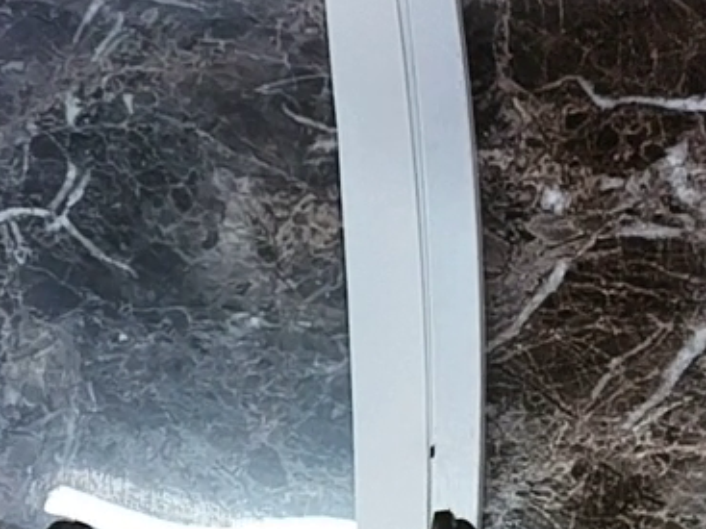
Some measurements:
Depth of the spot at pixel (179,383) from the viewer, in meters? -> 0.248
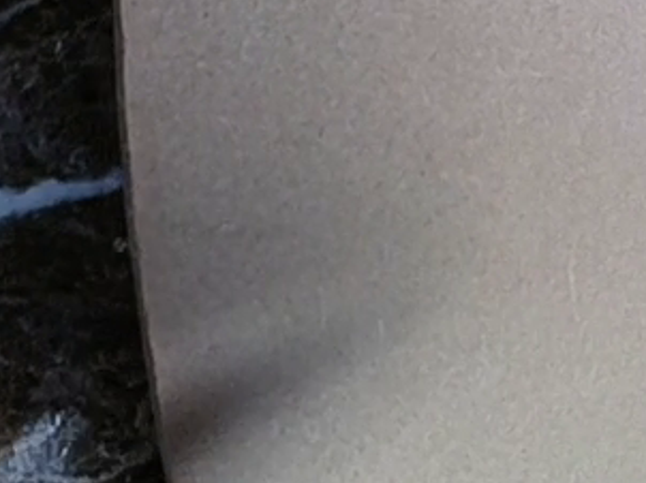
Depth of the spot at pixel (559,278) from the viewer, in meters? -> 0.183
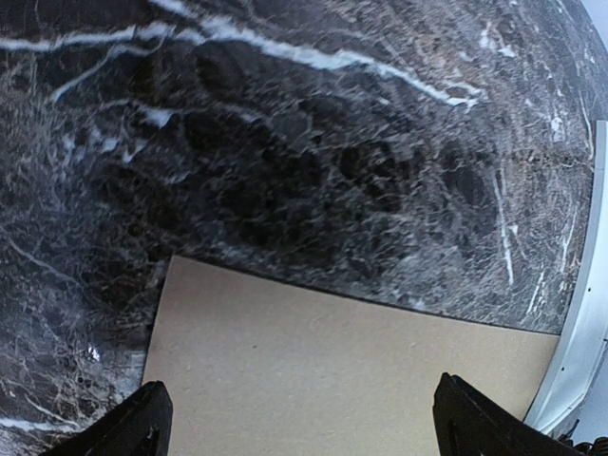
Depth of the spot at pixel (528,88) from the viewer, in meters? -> 0.182
